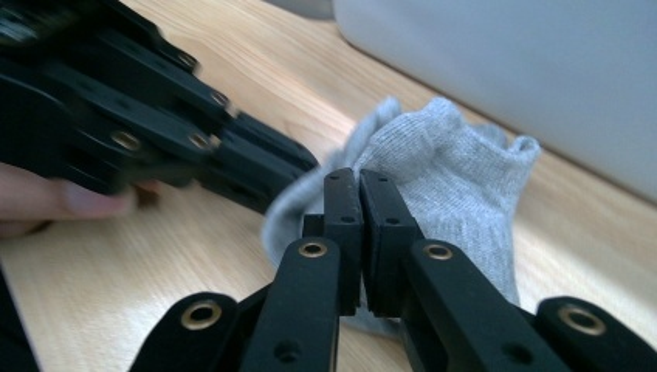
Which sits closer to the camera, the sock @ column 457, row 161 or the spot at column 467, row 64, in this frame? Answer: sock @ column 457, row 161
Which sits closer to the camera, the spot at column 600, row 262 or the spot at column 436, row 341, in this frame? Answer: spot at column 436, row 341
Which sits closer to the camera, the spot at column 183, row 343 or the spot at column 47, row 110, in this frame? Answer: spot at column 183, row 343
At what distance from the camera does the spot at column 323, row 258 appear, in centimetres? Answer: 6.6
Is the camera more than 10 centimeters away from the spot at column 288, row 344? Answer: no
